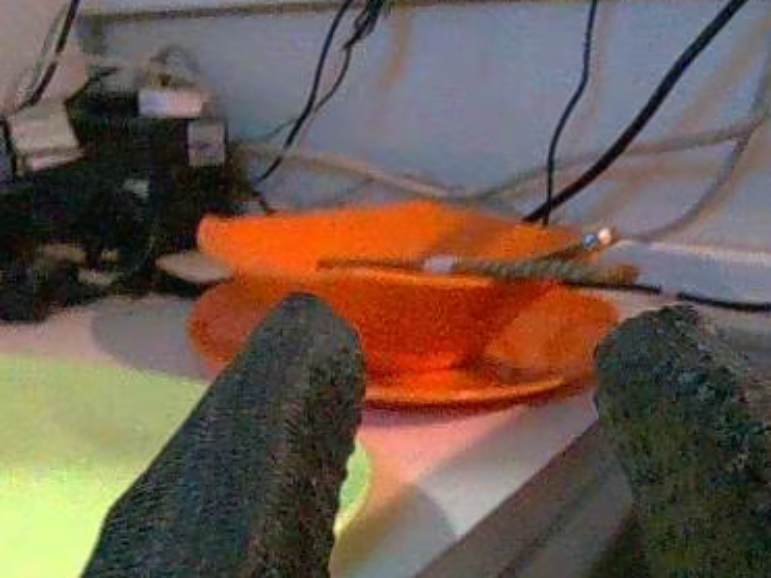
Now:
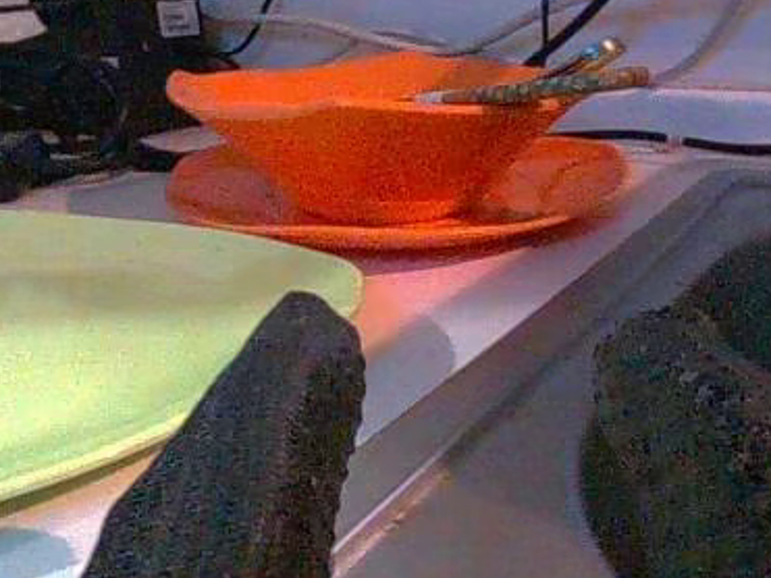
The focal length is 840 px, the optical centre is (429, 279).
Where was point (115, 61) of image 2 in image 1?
[145, 187]
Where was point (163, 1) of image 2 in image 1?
[194, 130]
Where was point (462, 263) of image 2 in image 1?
[463, 421]
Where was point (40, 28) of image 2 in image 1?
[78, 151]
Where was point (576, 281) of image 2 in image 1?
[570, 447]
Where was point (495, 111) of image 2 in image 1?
[501, 284]
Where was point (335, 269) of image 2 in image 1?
hidden
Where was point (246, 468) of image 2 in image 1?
on the gripper
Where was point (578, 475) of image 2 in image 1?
out of view
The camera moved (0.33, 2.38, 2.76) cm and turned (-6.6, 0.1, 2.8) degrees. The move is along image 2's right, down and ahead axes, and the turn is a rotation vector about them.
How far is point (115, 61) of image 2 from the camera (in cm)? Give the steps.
In image 1: (145, 187)
Lens distortion: small
Corrected for the turn = (145, 187) rotated by (6.6, -0.1, -2.8) degrees = (131, 102)
Shift in y = 102 - 61 = 41 px
Pixels from centre = 102 - 279 = -177 px
Depth = (focal length × move down - pixels from centre × move ahead) / shift = (840 × 2.38 - (-177) × 2.76) / 41 = (1999.2 - (-488.52)) / 41 = 2487.72 / 41 = 60.7 cm
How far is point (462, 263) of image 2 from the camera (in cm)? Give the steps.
In image 1: (463, 421)
Lens distortion: small
Corrected for the turn = (463, 421) rotated by (6.6, -0.1, -2.8) degrees = (466, 321)
Shift in y = 321 - 263 = 58 px
Pixels from centre = 321 - 279 = 42 px
Depth = (focal length × move down - pixels from centre × move ahead) / shift = (840 × 2.38 - 42 × 2.76) / 58 = (1999.2 - 115.92) / 58 = 1883.28 / 58 = 32.5 cm
